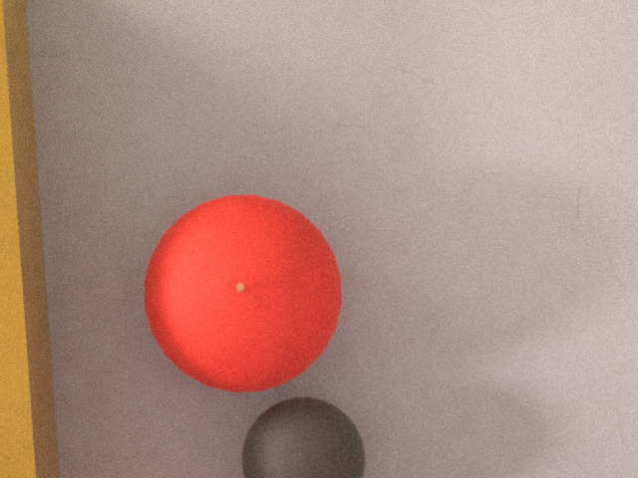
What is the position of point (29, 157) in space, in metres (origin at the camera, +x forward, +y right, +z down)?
(0.832, -0.100, -0.028)

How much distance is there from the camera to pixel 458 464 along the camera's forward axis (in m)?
0.851

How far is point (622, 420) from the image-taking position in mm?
852

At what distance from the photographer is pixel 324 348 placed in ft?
2.680

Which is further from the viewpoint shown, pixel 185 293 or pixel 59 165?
pixel 59 165

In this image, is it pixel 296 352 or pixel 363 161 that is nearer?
pixel 296 352

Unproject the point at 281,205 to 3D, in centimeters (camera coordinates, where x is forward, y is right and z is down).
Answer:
(81.6, -1.3, -1.1)

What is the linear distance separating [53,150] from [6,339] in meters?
0.103

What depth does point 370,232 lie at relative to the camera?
2.811 feet

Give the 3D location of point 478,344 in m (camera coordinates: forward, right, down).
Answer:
(0.854, 0.057, 0.037)

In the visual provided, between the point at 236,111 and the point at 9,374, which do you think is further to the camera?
the point at 236,111

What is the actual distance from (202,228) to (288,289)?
0.036 m

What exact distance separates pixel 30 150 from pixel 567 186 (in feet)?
0.627

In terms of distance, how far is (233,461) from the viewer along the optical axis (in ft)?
2.790

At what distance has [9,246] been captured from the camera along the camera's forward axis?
78.0 centimetres

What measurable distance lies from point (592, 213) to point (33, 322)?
204 millimetres

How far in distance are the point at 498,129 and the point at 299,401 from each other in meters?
0.124

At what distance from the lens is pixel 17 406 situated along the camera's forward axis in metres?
0.776

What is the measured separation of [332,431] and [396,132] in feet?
0.379

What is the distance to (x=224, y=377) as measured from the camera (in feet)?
2.643

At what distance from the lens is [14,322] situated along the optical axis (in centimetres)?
77.9
